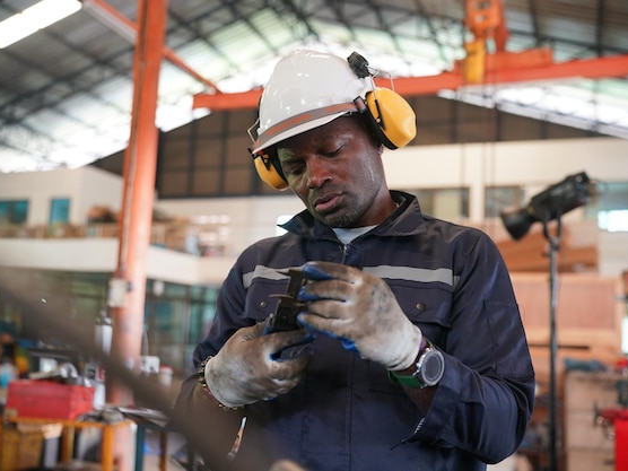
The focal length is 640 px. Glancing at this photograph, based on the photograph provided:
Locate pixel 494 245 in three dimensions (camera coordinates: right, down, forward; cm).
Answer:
(37, 2, 130)

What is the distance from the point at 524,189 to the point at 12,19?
32.9 ft

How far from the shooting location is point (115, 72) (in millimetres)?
15088

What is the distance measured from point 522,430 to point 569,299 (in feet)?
18.5

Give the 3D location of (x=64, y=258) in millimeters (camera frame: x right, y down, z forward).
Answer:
(-4854, 441, 12568)

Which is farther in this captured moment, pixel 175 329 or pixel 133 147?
pixel 175 329

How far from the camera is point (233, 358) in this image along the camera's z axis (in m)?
1.14

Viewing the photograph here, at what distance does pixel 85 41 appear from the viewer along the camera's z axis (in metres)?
13.5

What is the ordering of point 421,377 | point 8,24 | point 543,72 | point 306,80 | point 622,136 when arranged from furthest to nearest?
point 622,136 → point 8,24 → point 543,72 → point 306,80 → point 421,377

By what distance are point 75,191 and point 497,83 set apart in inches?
366

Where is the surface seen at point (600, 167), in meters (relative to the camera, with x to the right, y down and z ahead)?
(5.92, -1.40, 13.07)

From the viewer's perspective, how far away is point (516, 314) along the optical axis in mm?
1236

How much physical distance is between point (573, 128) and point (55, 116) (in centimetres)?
1326

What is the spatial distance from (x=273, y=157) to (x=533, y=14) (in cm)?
1220

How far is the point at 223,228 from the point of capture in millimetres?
17515

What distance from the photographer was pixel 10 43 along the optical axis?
12087 mm

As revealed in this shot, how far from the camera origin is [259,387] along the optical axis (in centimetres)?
113

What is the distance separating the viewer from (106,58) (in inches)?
571

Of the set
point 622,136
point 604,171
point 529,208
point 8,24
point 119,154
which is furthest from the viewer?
point 119,154

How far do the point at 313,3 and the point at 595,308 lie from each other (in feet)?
38.6

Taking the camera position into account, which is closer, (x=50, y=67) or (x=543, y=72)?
(x=543, y=72)

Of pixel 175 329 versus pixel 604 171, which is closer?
pixel 604 171

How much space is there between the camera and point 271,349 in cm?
109
